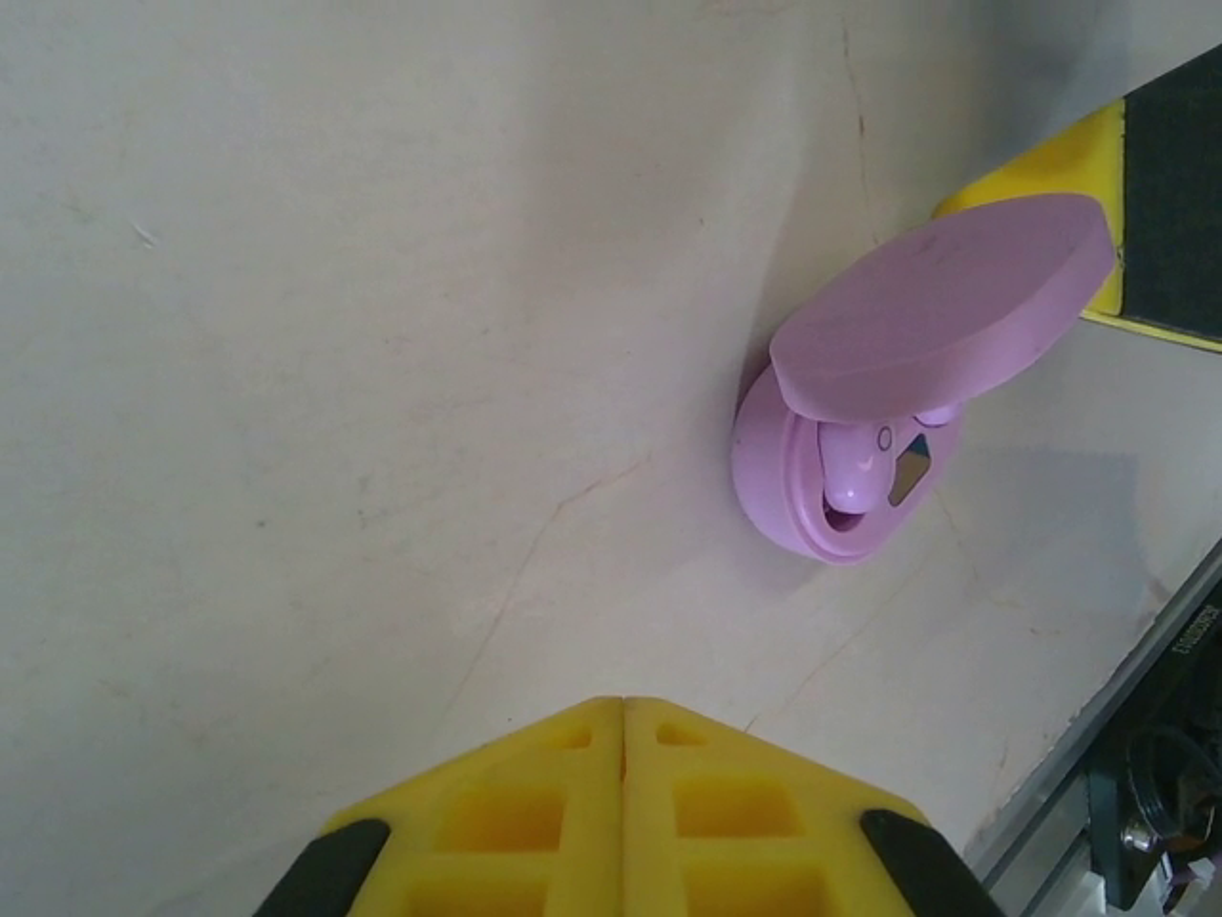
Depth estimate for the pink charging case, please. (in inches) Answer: 4.0 in
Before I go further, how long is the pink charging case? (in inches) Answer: 2.7 in
